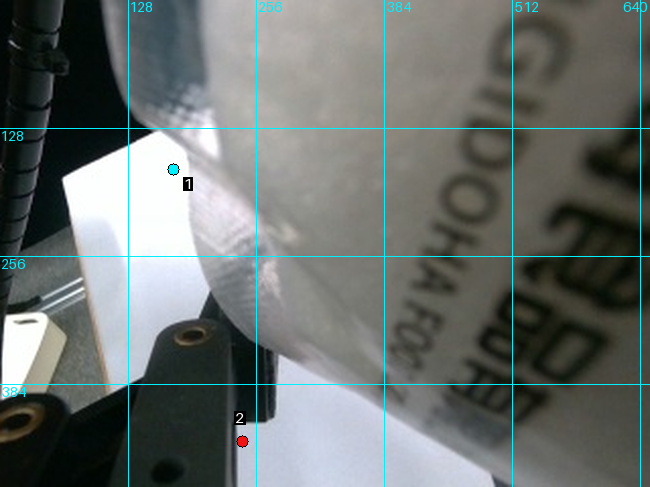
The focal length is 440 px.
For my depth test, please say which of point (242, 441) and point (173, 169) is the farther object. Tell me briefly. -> Depth comparison of point (242, 441) and point (173, 169): the farther is point (173, 169).
